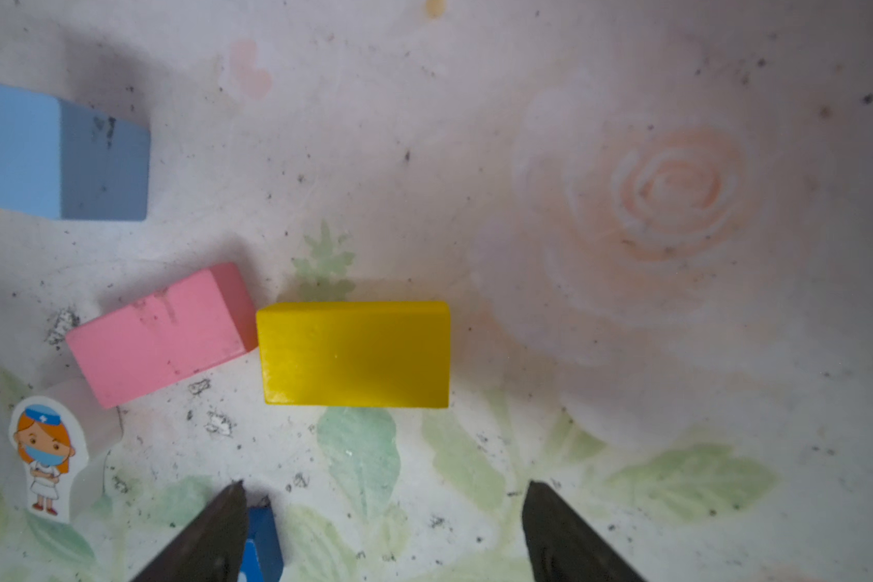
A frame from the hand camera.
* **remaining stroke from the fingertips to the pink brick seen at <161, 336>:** 0.037 meters
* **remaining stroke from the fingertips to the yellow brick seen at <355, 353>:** 0.029 meters
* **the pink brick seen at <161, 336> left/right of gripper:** left
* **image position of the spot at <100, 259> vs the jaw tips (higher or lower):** higher
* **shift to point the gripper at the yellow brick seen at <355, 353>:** left by 0.008 meters and up by 0.026 meters
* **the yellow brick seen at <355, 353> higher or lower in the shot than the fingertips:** higher
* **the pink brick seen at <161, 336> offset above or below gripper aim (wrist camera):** up by 0.027 meters
